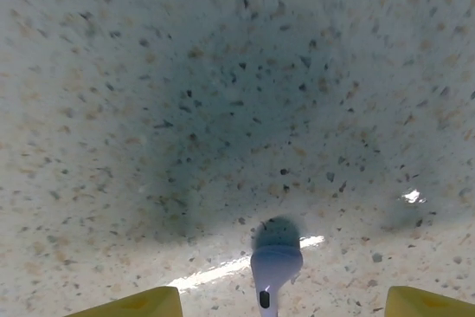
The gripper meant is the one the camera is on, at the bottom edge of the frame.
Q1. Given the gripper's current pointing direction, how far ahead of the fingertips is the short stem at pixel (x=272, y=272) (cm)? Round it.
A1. 1 cm

